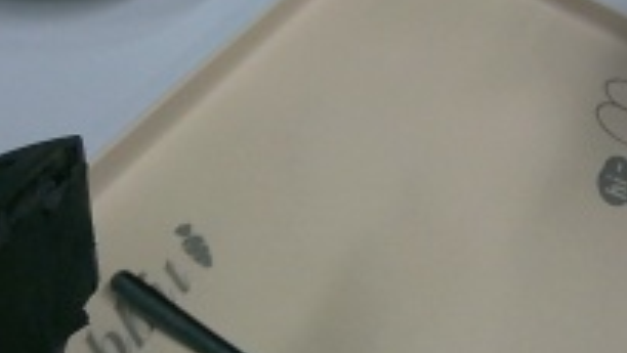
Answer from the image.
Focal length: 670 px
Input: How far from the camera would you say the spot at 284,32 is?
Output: It's roughly 32.5 centimeters from the lens.
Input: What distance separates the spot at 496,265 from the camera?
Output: About 26.4 centimeters from the camera.
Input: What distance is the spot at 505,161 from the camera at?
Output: Somewhere near 29.8 centimeters.
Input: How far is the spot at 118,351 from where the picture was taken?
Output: Looks like 22.0 centimeters.
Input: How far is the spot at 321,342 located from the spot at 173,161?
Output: That's roughly 9.3 centimeters.
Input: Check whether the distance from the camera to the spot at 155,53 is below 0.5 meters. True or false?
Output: true
